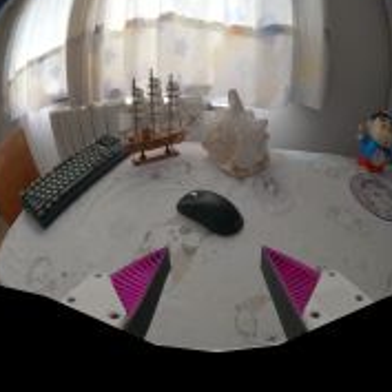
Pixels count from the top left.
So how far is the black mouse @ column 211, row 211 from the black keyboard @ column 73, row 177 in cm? 31.7 cm
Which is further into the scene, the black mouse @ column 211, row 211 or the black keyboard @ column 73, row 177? the black keyboard
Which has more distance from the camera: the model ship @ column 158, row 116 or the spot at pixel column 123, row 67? the spot at pixel column 123, row 67
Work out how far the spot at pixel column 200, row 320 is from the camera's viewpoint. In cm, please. 20.5 cm
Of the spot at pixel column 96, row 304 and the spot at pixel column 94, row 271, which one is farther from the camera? the spot at pixel column 94, row 271
